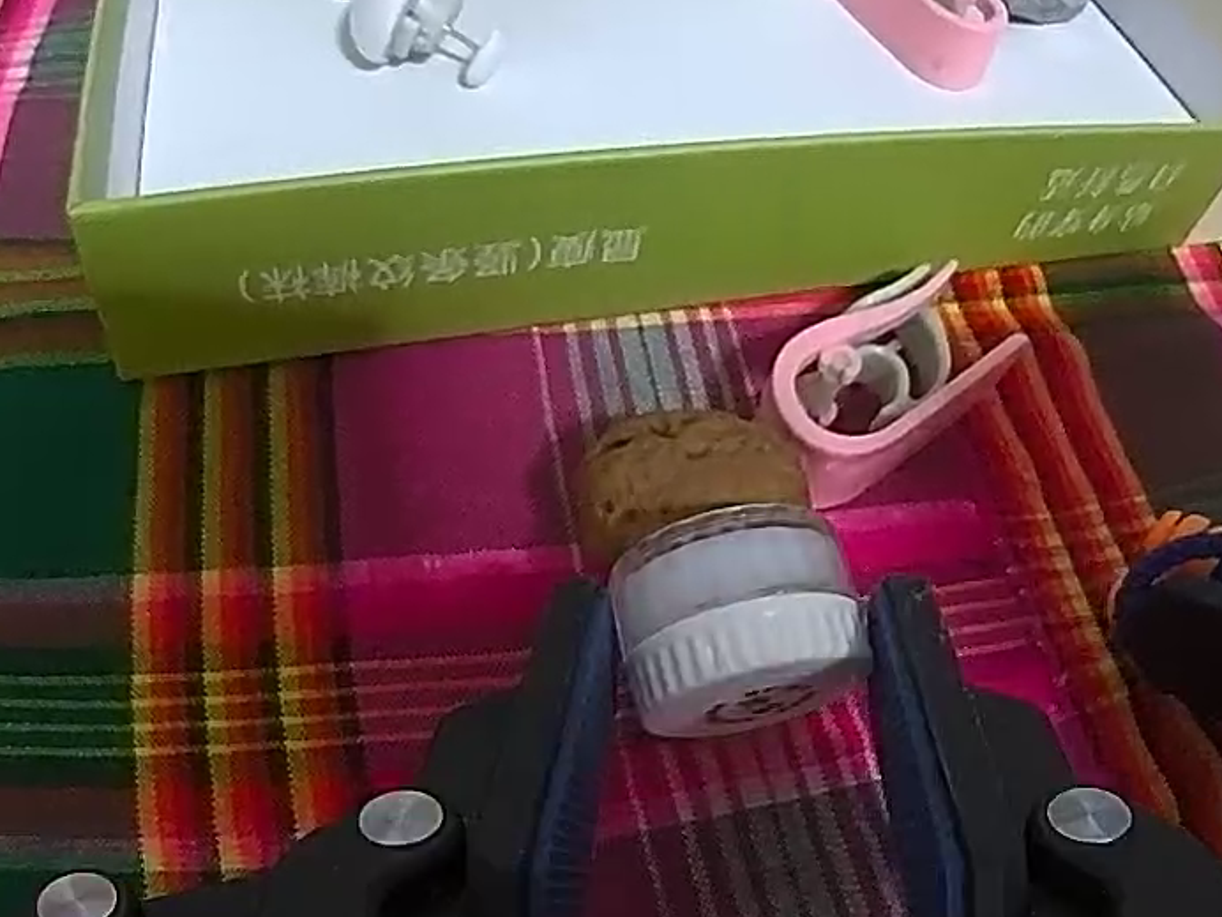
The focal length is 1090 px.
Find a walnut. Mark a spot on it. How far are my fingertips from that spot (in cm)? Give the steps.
Where the fingertips would meet: pixel (735, 614), depth ≈ 13.1 cm
Walnut: pixel (691, 476), depth ≈ 12.7 cm
Ahead = object depth - fingertip depth = 12.7 - 13.1 = -0.4 cm
Right of the fingertips ≈ -0.5 cm
Down from the fingertips ≈ -1.8 cm
Distance = √(ahead² + right² + down²) = √((-0.4)² + (-0.5)² + (-1.8)²) = 1.9 cm
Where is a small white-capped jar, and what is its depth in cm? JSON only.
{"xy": [735, 626], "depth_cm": 10.7}
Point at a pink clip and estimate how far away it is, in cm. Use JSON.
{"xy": [882, 387], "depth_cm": 16.7}
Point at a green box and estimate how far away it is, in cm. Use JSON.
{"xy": [564, 242], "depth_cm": 15.4}
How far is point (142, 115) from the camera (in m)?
0.176
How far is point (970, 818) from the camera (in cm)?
7.8
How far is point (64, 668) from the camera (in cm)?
11.9
